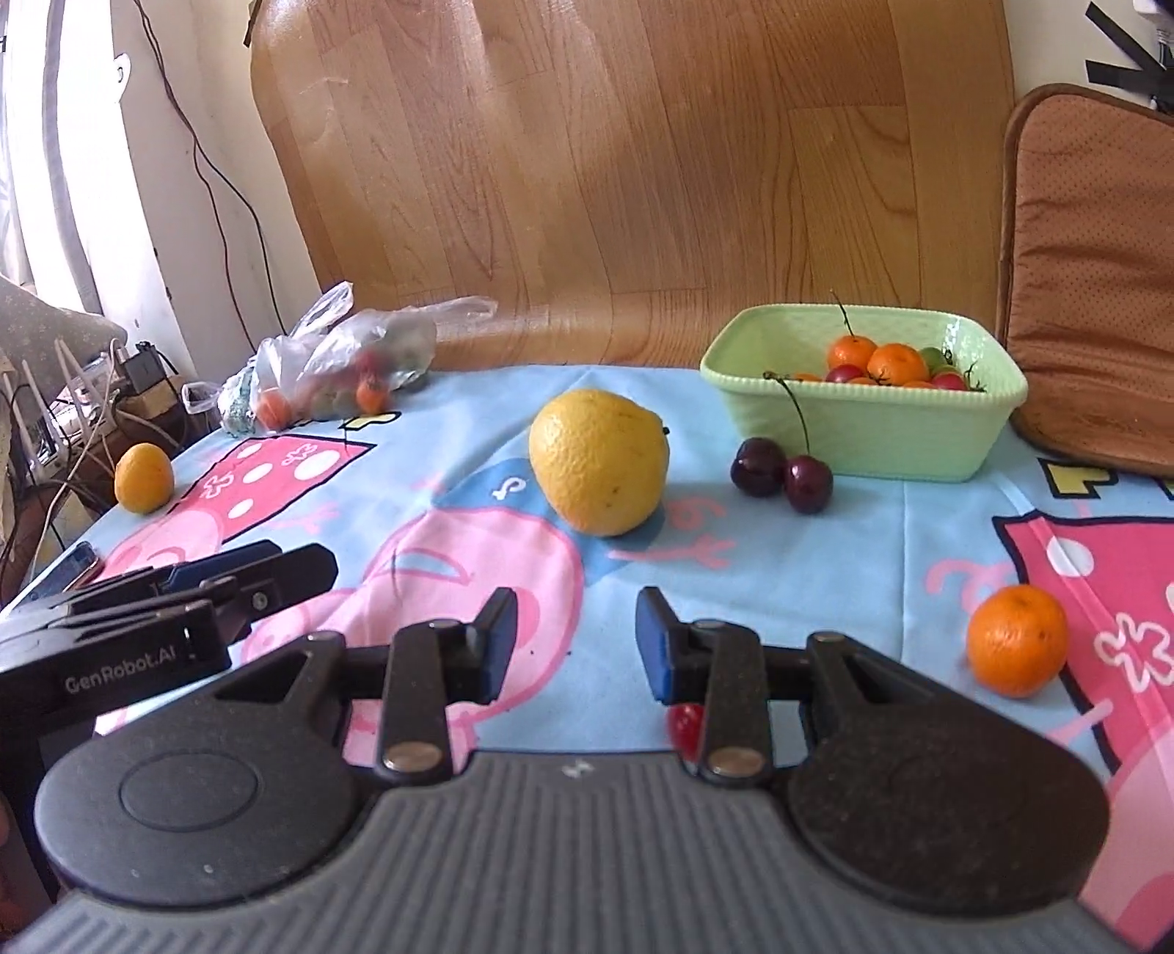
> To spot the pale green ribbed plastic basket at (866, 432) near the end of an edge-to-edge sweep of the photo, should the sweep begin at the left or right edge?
left
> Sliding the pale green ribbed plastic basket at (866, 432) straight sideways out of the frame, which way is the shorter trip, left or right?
right
